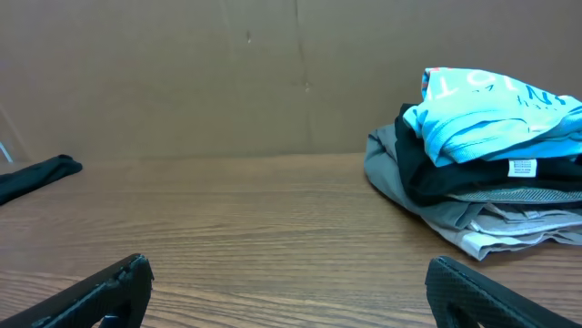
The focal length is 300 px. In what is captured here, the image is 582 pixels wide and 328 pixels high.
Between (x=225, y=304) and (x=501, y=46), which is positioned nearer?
(x=225, y=304)

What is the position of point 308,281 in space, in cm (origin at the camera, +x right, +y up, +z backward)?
(2.3, -13.2, -33.0)

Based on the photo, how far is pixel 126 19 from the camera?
0.607 metres

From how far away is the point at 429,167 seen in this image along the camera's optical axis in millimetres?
339

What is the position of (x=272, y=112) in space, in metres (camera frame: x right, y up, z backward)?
(-0.035, 0.109, -0.640)

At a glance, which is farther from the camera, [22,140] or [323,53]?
[22,140]

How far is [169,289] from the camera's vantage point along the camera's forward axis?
1.128 feet

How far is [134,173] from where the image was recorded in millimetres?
674

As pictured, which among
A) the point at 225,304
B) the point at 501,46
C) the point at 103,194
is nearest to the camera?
the point at 225,304

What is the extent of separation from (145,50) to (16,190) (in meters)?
0.406

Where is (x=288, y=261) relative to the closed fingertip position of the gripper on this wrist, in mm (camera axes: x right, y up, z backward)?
(1, -87, -267)

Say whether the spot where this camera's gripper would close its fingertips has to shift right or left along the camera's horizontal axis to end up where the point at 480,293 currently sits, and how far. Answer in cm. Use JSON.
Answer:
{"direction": "right", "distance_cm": 4.6}

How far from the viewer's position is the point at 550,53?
502mm

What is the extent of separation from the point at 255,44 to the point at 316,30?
12.0cm

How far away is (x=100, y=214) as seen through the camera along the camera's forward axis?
522 millimetres

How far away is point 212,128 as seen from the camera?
683 mm

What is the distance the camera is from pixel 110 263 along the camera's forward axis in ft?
1.304

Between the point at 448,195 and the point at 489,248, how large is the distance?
0.067 metres

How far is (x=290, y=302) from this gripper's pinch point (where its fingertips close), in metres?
0.239

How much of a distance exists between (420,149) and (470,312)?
0.314 metres

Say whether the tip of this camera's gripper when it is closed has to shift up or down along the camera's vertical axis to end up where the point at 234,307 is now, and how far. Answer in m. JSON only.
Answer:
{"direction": "down", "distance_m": 0.118}

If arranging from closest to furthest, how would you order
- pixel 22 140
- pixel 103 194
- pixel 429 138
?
1. pixel 429 138
2. pixel 103 194
3. pixel 22 140

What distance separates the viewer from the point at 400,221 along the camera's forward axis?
1.328 ft

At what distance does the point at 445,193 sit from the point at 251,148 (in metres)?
0.451

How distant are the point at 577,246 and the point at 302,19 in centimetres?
51.6

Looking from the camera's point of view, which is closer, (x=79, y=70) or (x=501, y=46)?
(x=501, y=46)

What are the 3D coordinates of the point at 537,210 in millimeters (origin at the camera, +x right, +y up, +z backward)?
(282, -54, -330)
